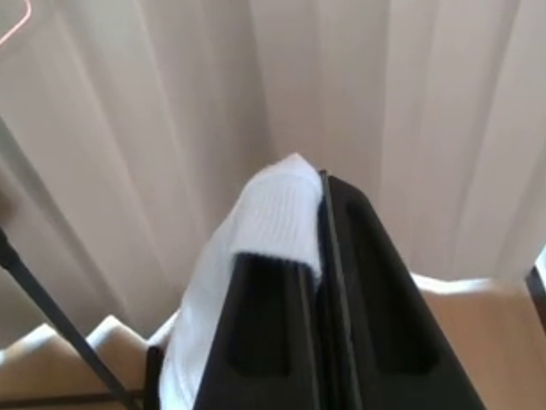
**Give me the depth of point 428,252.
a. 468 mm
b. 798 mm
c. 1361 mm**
c. 1361 mm

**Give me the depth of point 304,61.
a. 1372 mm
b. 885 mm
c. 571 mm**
b. 885 mm

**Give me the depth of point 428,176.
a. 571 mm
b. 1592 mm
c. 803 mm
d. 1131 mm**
d. 1131 mm

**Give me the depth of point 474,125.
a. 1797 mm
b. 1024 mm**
b. 1024 mm

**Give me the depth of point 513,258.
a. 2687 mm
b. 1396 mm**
b. 1396 mm

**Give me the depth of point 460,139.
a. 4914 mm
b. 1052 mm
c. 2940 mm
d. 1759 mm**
b. 1052 mm

